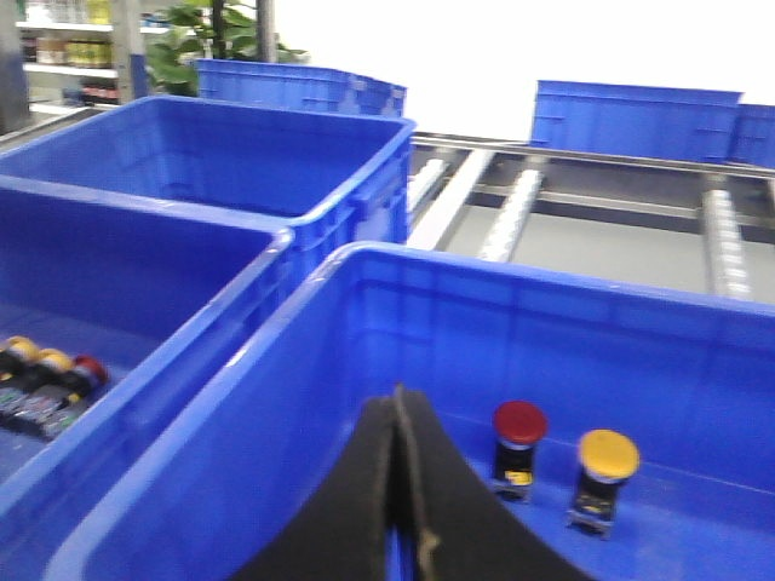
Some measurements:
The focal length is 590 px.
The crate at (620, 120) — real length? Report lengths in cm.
Maybe 29.8 centimetres.
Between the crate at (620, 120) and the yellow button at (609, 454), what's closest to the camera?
The yellow button is closer.
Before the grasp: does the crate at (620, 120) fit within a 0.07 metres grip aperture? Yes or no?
No
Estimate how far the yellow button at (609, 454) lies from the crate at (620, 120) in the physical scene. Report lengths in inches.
Around 28.2 inches.
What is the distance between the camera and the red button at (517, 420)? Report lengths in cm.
It's roughly 39.3 centimetres from the lens.
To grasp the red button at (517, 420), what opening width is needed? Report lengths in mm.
Something like 35 millimetres.
